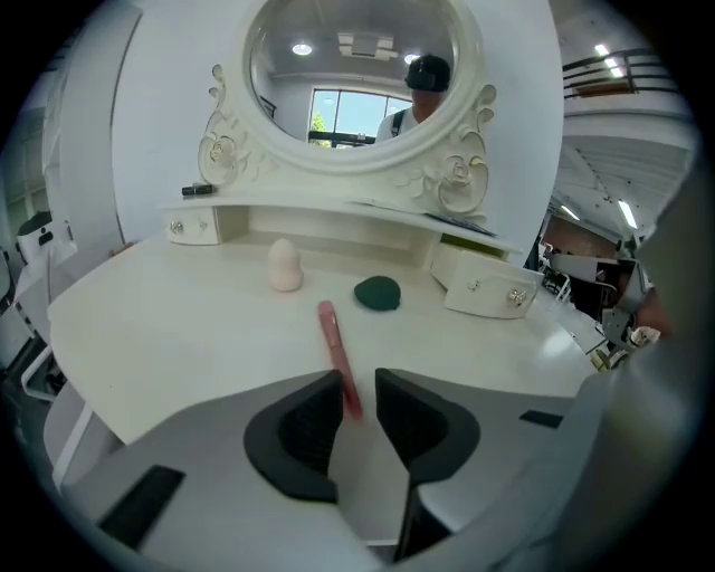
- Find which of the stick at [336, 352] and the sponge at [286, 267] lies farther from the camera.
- It would be the sponge.
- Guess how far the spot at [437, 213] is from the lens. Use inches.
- The camera is 12 in from the spot at [437, 213].
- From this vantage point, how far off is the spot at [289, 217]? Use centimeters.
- The depth is 34 cm.
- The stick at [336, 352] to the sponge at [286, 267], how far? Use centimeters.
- It comes to 10 cm.
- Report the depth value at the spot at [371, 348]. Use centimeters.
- The spot at [371, 348] sits about 14 cm away.
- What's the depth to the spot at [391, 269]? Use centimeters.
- Approximately 27 cm.
